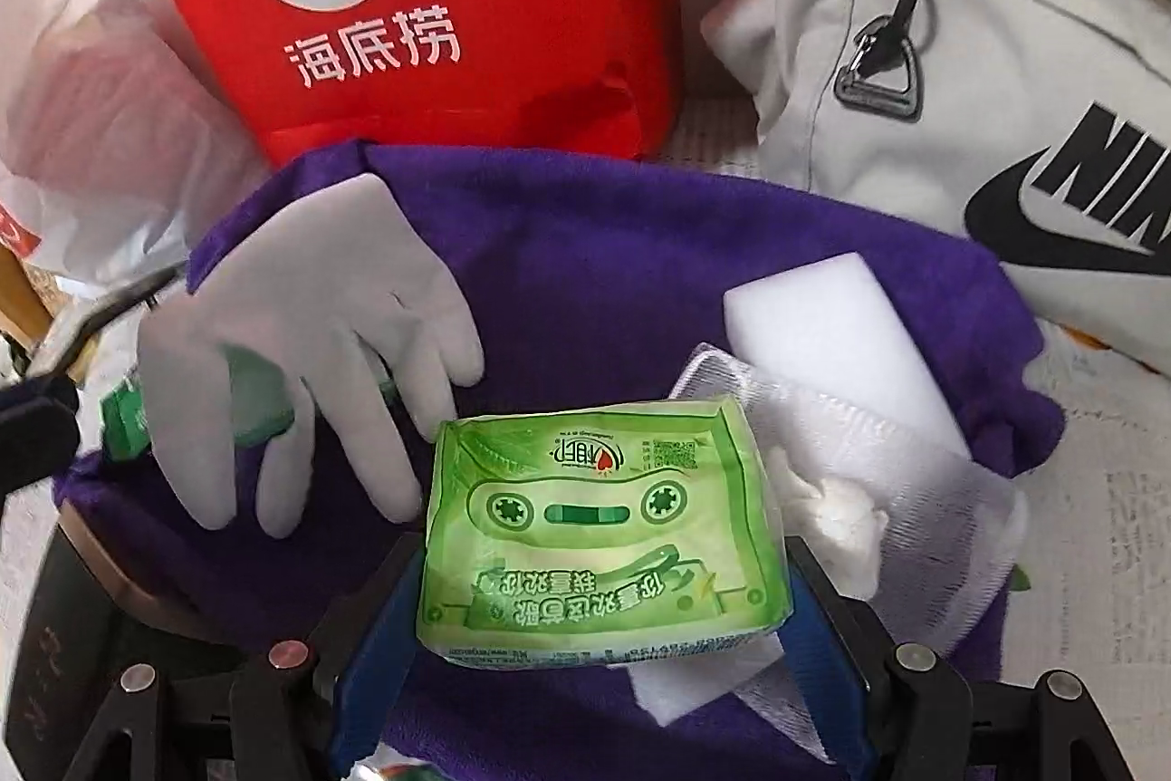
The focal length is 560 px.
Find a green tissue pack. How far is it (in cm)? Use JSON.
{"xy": [599, 535], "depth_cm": 10.7}
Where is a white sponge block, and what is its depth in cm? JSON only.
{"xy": [808, 318], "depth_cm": 15.9}
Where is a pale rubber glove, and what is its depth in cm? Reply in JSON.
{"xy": [318, 335], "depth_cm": 17.4}
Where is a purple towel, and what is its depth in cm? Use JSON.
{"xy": [590, 255], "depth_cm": 22.0}
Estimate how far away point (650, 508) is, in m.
0.110
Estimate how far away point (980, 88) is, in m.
0.134
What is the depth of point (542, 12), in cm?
16.5
